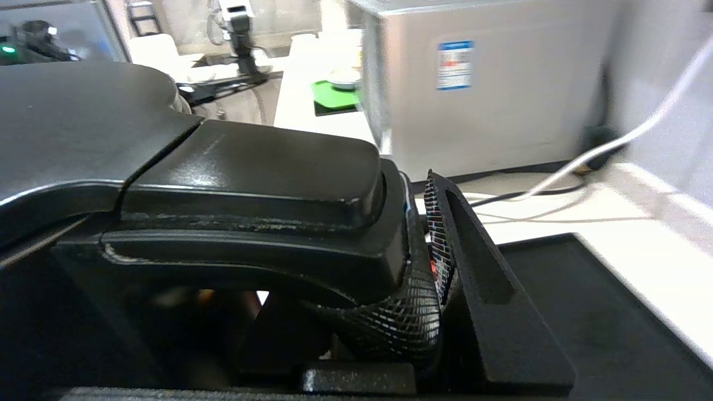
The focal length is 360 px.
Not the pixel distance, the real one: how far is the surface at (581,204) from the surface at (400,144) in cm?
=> ~29.2 cm
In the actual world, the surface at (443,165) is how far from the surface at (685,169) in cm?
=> ~31.4 cm
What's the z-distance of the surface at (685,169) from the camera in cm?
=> ~46.9 cm
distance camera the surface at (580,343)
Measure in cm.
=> ~35.5 cm
